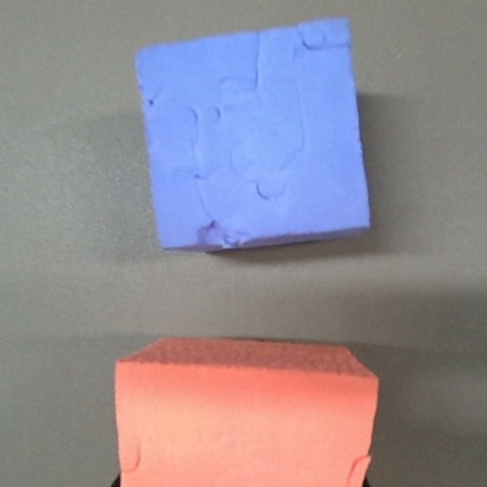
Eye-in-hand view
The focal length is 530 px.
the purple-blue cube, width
6.0 cm
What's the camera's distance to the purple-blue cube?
15.0 cm
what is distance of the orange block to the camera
11.9 cm
